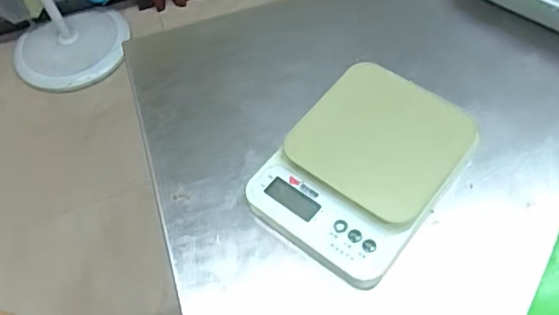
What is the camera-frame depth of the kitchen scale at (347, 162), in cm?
50.3
